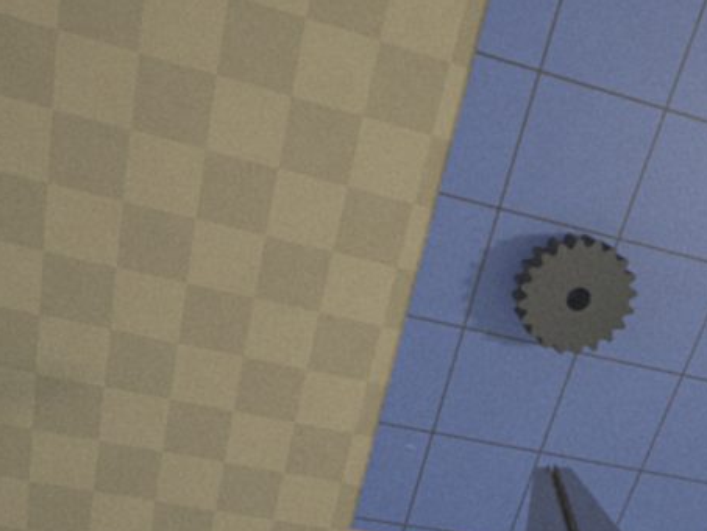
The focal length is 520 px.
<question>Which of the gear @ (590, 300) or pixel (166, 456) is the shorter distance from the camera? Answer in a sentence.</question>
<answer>Comparing the gear @ (590, 300) with pixel (166, 456), the nearer to the camera is the gear @ (590, 300).</answer>
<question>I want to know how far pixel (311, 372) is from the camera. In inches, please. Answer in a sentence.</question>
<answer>The image puts pixel (311, 372) at a depth of 7.4 inches.</answer>
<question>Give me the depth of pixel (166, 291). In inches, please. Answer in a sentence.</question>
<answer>Looking through the camera, pixel (166, 291) is about 7.2 inches away.</answer>
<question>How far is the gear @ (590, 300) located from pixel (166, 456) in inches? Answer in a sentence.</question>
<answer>The gear @ (590, 300) and pixel (166, 456) sit about 6.4 inches from each other.</answer>
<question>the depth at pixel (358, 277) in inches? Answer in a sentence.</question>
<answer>The image puts pixel (358, 277) at a depth of 7.0 inches.</answer>
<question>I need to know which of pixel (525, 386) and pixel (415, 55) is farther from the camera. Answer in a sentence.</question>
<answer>Given pixel (525, 386) and pixel (415, 55), the farther one from the lens is pixel (525, 386).</answer>
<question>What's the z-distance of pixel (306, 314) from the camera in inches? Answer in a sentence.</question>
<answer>The distance between the lens and pixel (306, 314) is 7.2 inches.</answer>
